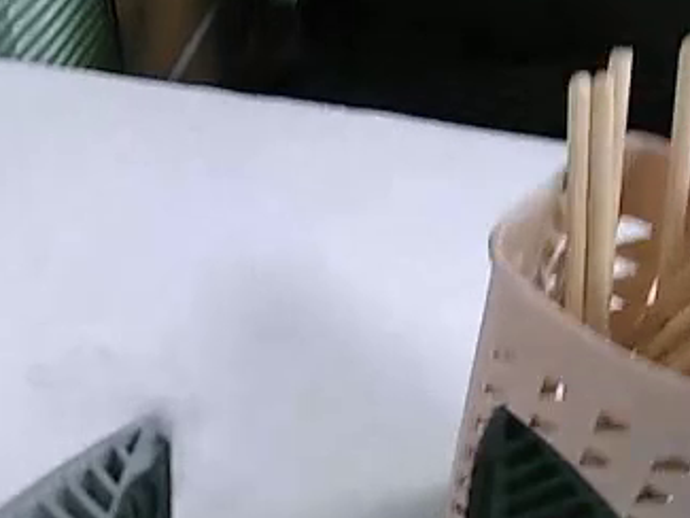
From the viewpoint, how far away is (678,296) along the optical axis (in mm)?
267

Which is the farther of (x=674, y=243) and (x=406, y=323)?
(x=406, y=323)

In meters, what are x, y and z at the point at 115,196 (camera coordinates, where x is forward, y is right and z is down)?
(0.483, -0.118, -0.032)

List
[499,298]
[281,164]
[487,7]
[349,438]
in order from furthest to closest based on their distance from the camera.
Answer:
[487,7] → [281,164] → [349,438] → [499,298]

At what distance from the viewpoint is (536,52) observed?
78.7 cm

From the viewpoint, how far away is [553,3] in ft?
2.452

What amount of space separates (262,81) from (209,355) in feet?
1.867

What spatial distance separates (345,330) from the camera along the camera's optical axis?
420mm

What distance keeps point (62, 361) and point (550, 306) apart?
25.2 centimetres

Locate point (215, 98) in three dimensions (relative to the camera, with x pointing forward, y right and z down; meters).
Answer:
(0.543, -0.074, -0.092)

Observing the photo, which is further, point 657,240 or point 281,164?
point 281,164

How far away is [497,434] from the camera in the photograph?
0.410 feet

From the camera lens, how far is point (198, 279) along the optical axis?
1.448ft

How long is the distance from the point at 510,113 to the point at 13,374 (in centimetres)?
52.7

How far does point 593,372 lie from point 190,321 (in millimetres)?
236

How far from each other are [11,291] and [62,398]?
71mm

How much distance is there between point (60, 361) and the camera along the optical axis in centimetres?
40.5

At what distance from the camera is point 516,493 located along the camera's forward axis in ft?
0.368

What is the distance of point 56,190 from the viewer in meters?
0.485

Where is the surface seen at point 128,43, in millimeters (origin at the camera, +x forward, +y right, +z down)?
(1146, -263, -263)

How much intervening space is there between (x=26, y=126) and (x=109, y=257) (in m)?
0.123

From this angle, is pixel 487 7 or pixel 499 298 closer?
pixel 499 298

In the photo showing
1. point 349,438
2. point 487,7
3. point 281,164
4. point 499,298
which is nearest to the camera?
point 499,298
